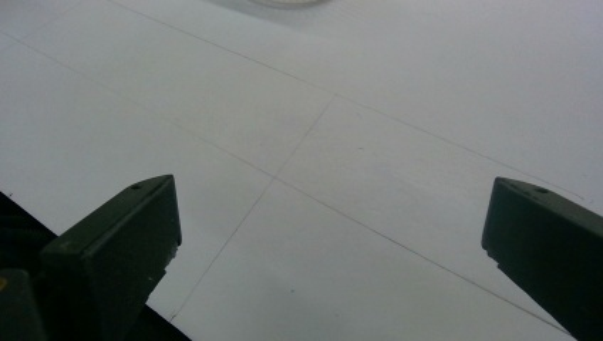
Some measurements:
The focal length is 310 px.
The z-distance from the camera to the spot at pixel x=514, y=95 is 25.5 cm.
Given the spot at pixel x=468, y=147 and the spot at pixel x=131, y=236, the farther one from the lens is the spot at pixel x=468, y=147.
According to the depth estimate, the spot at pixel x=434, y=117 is 24.5 cm from the camera.
